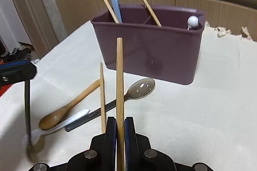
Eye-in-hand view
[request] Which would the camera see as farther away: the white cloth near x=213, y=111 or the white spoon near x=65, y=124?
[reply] the white spoon
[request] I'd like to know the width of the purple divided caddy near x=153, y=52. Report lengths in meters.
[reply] roughly 0.115 m
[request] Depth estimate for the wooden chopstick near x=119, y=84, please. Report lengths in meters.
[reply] roughly 0.136 m
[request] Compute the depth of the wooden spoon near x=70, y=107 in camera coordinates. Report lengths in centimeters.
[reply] roughly 27.3 cm
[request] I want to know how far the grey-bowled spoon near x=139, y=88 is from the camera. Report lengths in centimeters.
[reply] roughly 27.0 cm
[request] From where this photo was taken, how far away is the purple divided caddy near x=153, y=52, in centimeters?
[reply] roughly 25.2 cm
